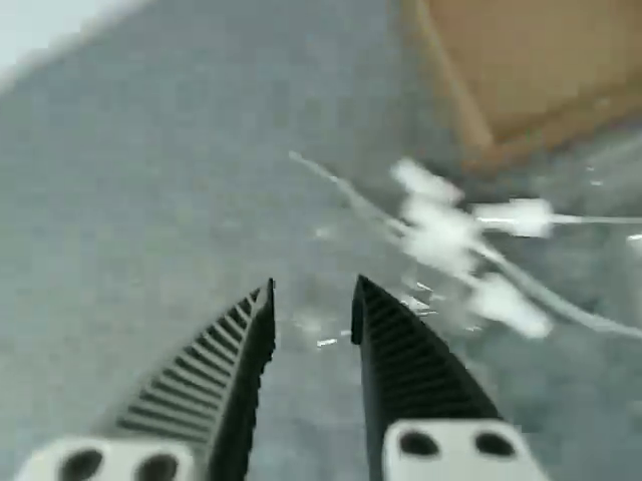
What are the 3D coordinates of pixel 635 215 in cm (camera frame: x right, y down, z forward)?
(18.1, -1.7, 26.1)

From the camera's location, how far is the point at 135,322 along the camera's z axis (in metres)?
0.319

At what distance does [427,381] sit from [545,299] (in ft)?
0.659

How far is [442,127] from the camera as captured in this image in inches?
11.96

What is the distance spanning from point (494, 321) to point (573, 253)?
61 millimetres

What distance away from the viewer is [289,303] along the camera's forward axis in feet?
0.961

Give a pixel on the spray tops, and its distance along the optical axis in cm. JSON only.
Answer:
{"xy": [451, 235], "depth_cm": 27.9}

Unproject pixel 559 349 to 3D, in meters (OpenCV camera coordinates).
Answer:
(0.132, 0.058, 0.253)

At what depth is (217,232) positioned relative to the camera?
322 mm

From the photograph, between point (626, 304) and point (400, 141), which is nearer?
point (626, 304)

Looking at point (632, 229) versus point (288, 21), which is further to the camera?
point (288, 21)

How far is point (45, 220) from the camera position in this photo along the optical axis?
381 millimetres

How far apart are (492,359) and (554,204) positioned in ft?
0.327

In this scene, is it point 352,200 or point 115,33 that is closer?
point 352,200

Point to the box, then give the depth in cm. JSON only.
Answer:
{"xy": [522, 71], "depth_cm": 32.7}

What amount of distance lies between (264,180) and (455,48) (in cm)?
17.6

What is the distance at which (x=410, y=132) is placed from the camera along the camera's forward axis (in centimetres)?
31.3

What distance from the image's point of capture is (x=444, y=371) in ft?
0.309

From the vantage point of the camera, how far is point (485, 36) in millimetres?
342
